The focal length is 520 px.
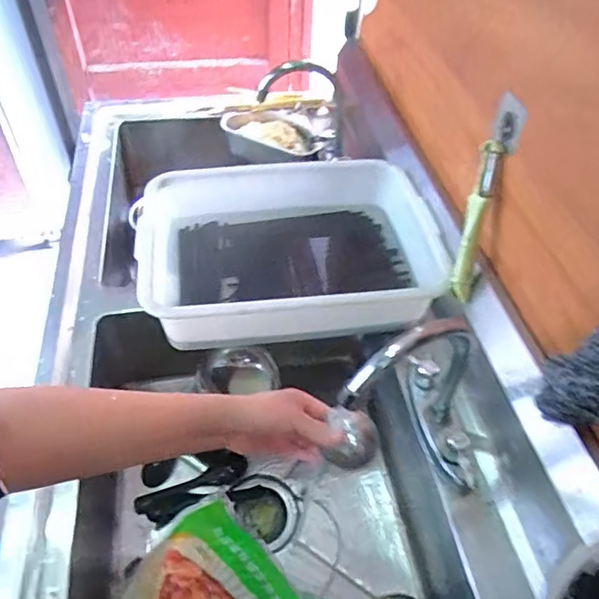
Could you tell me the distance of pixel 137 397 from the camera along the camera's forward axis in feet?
1.461

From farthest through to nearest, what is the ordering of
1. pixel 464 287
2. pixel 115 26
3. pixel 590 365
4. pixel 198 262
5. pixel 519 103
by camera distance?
pixel 115 26 → pixel 198 262 → pixel 464 287 → pixel 519 103 → pixel 590 365

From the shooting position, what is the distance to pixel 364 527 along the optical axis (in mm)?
736

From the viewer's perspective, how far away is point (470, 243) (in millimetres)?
633

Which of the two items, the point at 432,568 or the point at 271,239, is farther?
the point at 271,239

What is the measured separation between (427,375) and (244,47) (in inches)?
58.43

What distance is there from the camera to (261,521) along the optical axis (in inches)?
29.60

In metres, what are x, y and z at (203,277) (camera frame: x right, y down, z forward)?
(-0.160, -0.036, 0.864)

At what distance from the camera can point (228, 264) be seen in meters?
0.865

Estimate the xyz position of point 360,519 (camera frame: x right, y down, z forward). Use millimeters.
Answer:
(87, 315, 743)

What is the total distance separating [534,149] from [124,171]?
819mm

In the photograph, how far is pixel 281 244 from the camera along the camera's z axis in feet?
2.852

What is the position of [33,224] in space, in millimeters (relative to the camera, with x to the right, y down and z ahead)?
(-845, -238, 1650)

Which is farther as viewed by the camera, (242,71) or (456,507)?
(242,71)

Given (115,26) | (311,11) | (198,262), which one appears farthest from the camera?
(311,11)

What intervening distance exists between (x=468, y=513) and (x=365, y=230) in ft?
1.502

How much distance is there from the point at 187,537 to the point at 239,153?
757 mm

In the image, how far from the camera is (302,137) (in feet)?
3.458

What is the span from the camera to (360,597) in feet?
2.233

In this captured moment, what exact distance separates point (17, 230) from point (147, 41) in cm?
74.4

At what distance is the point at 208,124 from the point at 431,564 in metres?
0.902

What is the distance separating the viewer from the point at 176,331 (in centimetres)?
63.6
